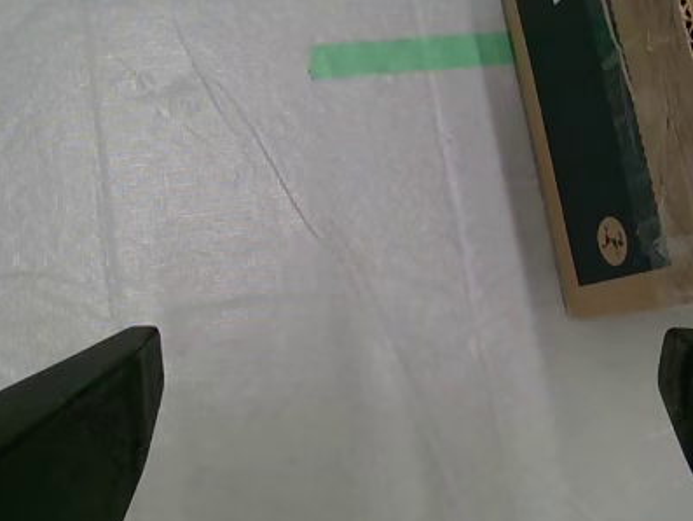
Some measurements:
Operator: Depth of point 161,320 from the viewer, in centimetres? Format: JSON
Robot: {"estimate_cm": 31.2}
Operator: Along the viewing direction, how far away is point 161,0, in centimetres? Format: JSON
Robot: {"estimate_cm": 33.6}
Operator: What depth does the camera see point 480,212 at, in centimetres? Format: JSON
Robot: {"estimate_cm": 35.2}
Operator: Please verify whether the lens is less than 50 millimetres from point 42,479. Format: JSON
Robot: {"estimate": false}
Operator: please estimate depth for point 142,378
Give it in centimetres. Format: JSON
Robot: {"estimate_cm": 9.8}
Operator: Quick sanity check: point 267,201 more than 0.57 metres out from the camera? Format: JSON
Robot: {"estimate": false}
